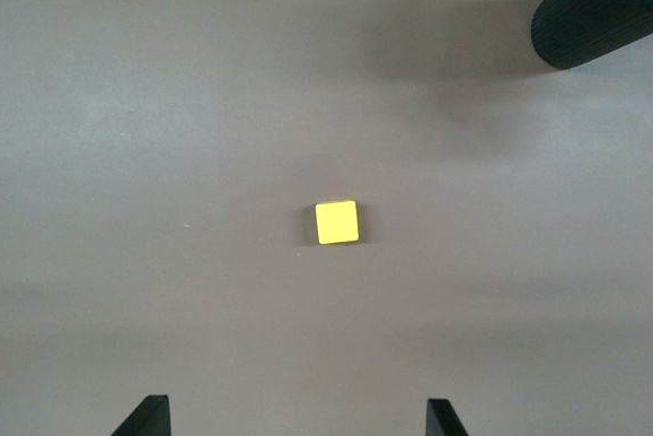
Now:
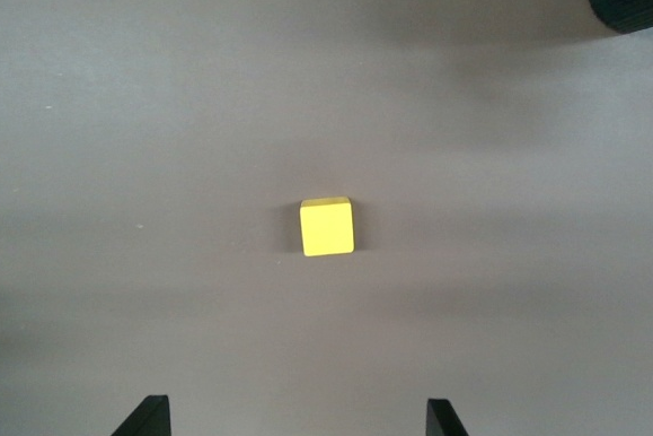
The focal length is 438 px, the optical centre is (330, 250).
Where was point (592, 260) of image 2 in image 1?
[556, 249]
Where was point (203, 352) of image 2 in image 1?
[235, 333]
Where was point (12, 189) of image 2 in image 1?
[89, 198]
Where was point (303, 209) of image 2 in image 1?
[318, 206]
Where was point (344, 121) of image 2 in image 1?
[349, 140]
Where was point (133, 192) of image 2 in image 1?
[183, 199]
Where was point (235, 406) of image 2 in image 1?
[261, 381]
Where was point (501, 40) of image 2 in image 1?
[468, 76]
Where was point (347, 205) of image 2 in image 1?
[353, 203]
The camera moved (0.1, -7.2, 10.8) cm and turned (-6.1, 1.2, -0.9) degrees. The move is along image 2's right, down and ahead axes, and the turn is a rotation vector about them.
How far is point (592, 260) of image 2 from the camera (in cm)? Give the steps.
Match in image 1: (556, 249)
Lens distortion: small
With the camera's turn undone = (556, 249) rotated by (6.1, -1.2, 0.9) degrees = (546, 206)
Disparity in y = 206 - 260 = -54 px
Pixels from centre = 206 - 250 = -44 px
Depth = (focal length × move down - pixels from centre × move ahead) / disparity = (438 × (-7.2) - (-44) × 10.8) / (-54) = (-3153.6 - (-475.2)) / (-54) = -2678.4 / (-54) = 49.6 cm
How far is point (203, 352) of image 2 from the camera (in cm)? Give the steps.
Match in image 1: (235, 333)
Lens distortion: small
With the camera's turn undone = (235, 333) rotated by (6.1, -1.2, 0.9) degrees = (226, 284)
Disparity in y = 284 - 352 = -68 px
Pixels from centre = 284 - 250 = 34 px
Depth = (focal length × move down - pixels from centre × move ahead) / disparity = (438 × (-7.2) - 34 × 10.8) / (-68) = (-3153.6 - 367.2) / (-68) = -3520.8 / (-68) = 51.8 cm
